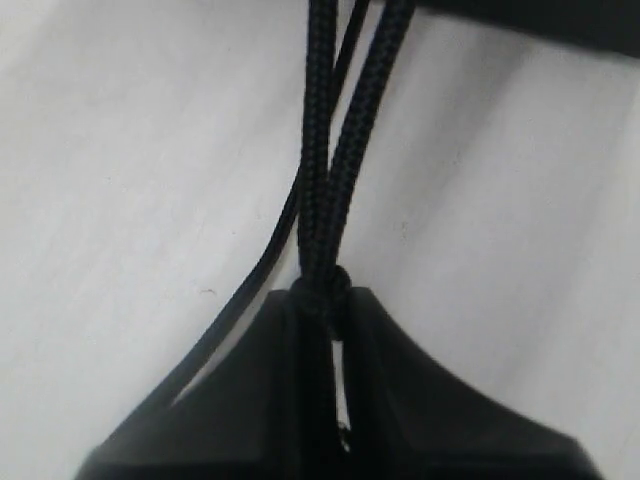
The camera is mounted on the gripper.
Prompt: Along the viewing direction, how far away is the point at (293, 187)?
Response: approximately 24.1 centimeters

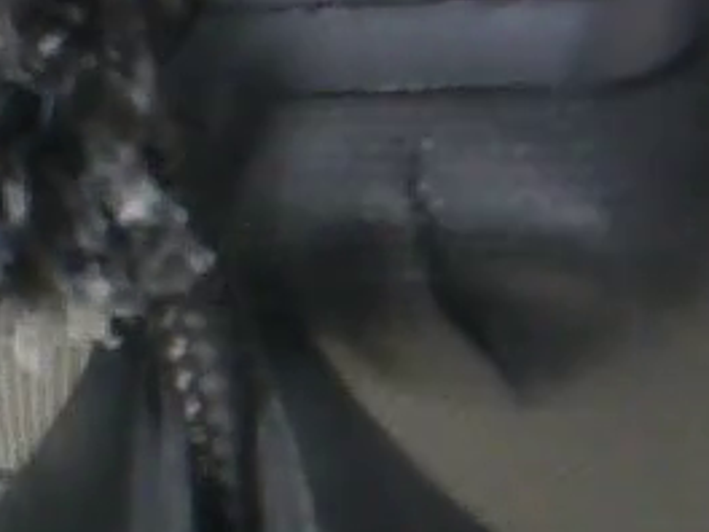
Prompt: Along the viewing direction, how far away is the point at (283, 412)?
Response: approximately 9.6 centimeters

